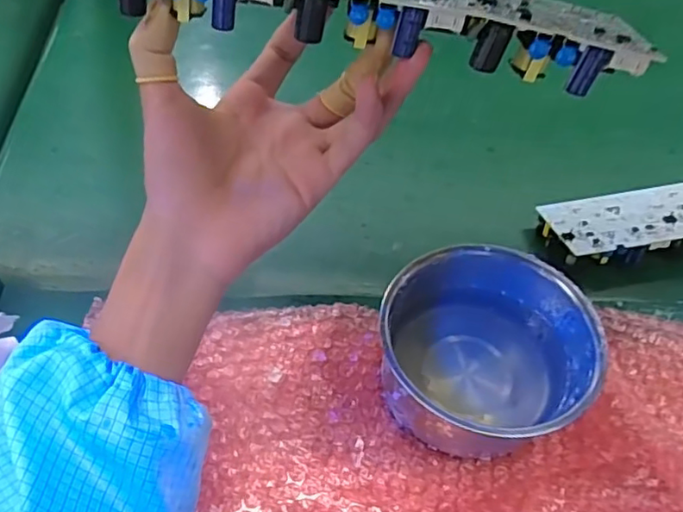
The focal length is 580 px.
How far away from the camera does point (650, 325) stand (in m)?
0.414

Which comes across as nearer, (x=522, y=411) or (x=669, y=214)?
(x=522, y=411)

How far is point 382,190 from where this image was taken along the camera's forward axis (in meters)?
0.520

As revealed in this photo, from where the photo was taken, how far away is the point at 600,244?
1.508 feet

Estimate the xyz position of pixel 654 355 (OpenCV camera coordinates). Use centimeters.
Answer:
(20.2, 6.7, 40.3)

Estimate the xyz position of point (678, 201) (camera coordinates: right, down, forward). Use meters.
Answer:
(0.261, -0.041, 0.501)

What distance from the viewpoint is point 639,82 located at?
62.5 cm

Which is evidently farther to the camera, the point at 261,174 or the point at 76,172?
the point at 76,172

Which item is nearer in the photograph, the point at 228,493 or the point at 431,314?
the point at 228,493

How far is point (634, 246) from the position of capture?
0.462 metres

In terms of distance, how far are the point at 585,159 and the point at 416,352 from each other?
276 mm

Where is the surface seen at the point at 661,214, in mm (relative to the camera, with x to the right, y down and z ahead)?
(243, -30, 487)

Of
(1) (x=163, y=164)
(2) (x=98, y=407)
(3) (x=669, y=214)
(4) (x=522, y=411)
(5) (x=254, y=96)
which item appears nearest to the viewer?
(2) (x=98, y=407)

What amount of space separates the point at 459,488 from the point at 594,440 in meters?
0.094

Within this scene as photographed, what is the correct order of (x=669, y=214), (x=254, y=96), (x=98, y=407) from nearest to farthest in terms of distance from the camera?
1. (x=98, y=407)
2. (x=254, y=96)
3. (x=669, y=214)

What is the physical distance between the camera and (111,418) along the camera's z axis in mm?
242

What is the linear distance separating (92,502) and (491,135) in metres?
0.468

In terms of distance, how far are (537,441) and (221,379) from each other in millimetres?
204

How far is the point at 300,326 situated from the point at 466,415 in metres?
0.120

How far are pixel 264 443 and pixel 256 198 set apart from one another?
0.153 meters

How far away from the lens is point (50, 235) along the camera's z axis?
47.0cm

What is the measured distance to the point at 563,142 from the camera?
0.574 meters

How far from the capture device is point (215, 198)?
0.920ft
